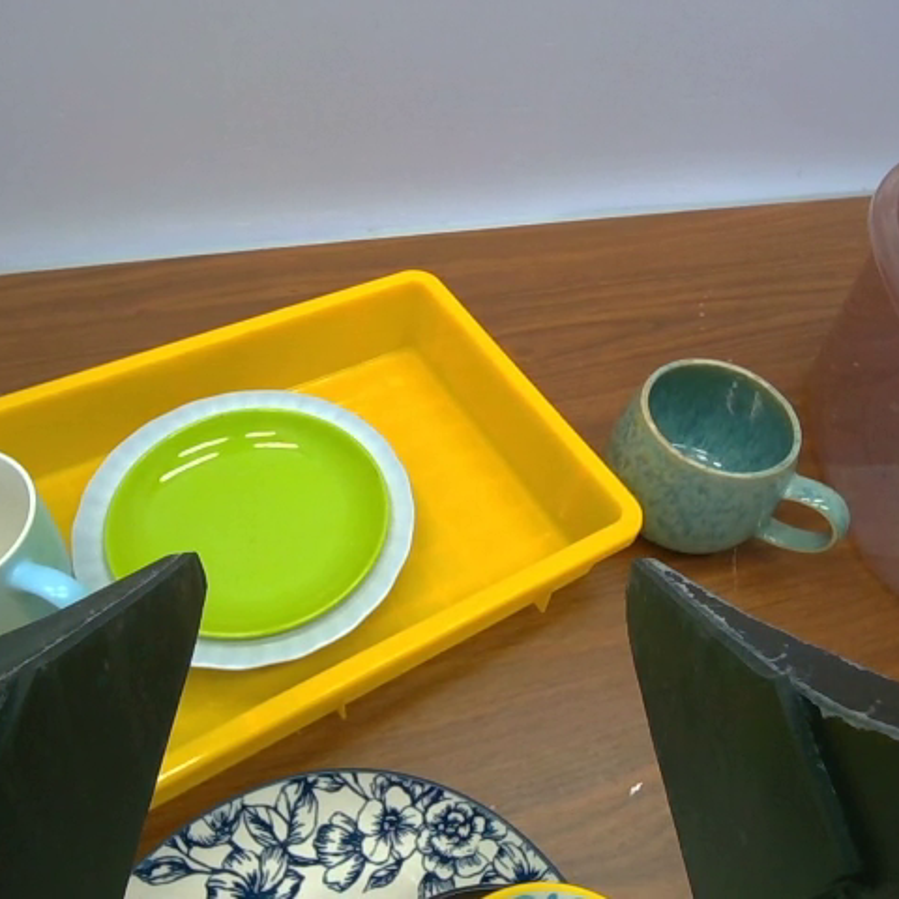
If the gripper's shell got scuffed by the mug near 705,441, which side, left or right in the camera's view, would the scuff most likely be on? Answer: right
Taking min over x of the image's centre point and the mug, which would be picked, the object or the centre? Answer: the centre
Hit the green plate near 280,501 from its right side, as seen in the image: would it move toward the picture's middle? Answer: no
